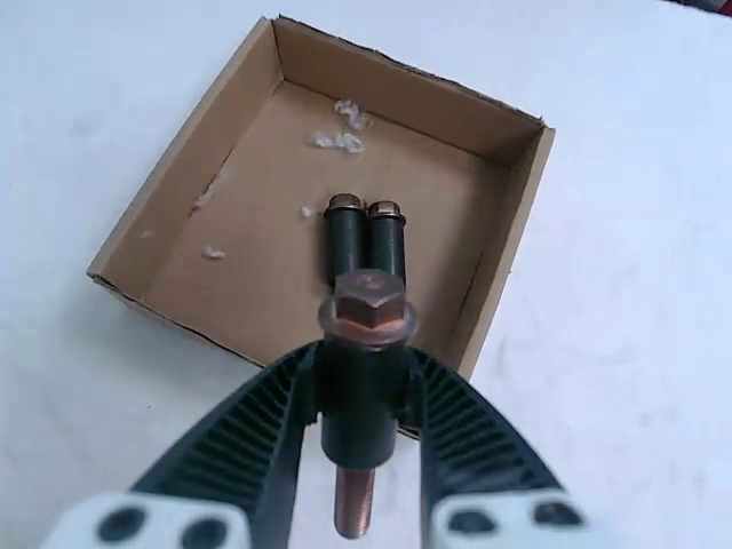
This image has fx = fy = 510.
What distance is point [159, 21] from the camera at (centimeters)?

The depth is 30.5 cm.

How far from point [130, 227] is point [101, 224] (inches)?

About 2.3 in, straight-line.

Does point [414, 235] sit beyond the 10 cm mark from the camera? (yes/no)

yes

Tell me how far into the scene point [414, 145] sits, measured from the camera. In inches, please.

The camera is 11.0 in from point [414, 145].

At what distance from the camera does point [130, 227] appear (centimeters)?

It's 21.1 cm away.

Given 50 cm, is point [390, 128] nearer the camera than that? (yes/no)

yes

